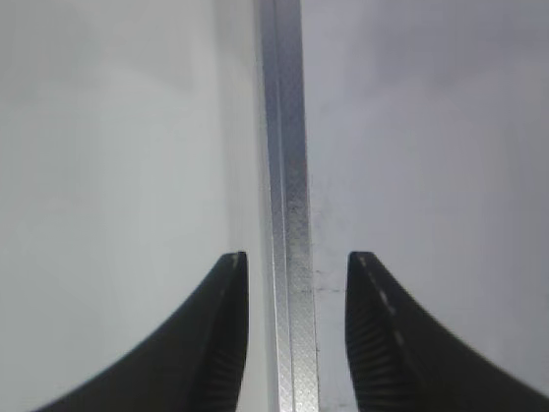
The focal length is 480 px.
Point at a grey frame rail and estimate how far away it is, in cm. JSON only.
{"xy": [287, 186], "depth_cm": 19.8}
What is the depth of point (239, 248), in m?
0.20
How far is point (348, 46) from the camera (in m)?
0.20
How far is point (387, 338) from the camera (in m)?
0.08
